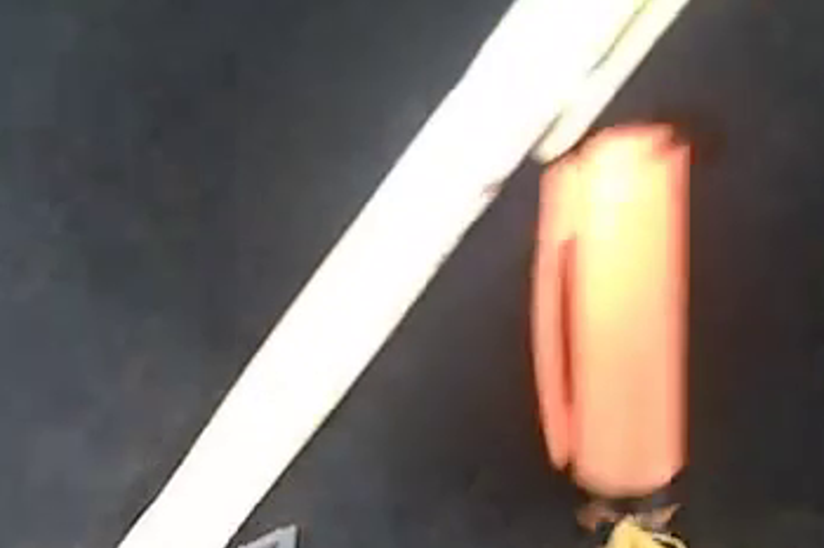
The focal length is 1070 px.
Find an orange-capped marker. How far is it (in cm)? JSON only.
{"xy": [610, 248], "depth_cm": 12.6}
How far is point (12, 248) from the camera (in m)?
0.130
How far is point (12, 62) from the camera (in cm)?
12.1
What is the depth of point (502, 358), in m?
0.135
